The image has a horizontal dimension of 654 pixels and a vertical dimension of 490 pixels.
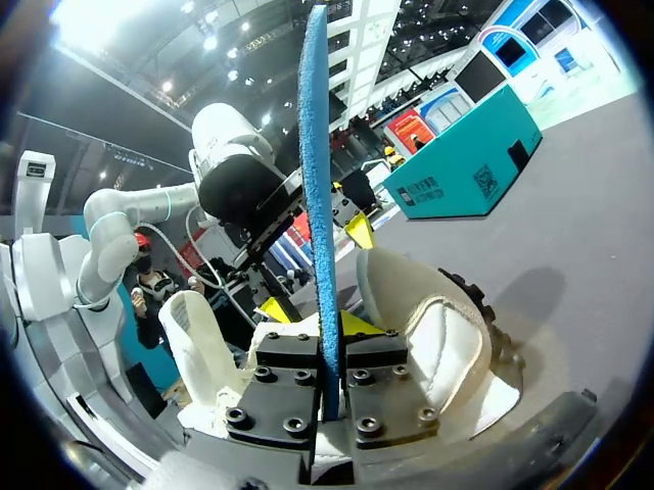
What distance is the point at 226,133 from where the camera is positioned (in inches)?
9.09

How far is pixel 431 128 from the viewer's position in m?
6.05

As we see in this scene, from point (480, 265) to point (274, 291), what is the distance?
218mm

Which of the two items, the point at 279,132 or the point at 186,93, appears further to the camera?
the point at 279,132

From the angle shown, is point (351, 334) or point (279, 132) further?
point (279, 132)

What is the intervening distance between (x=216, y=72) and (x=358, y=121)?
17.004 ft

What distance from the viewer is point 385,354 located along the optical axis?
7.0 centimetres

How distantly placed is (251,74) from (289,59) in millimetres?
1133

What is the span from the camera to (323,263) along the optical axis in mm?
71

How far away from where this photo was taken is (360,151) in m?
7.23

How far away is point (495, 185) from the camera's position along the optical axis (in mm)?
263

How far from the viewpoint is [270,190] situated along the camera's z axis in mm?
203

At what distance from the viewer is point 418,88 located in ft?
21.48

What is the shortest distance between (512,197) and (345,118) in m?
8.08

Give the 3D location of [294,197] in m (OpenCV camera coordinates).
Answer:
(-0.036, -0.036, 0.205)

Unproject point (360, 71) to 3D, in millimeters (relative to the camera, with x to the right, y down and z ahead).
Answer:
(970, -5604, 5858)

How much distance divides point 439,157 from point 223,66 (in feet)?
19.20

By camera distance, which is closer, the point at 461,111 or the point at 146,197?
the point at 146,197

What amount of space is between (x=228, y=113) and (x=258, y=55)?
230.74 inches

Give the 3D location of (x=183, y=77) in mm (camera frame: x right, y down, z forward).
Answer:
(-3456, -3688, 3109)

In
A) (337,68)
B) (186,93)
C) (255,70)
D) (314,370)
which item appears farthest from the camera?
(337,68)

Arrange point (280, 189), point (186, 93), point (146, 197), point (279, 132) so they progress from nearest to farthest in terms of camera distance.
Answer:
point (280, 189), point (146, 197), point (186, 93), point (279, 132)

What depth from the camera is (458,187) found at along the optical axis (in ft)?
0.96
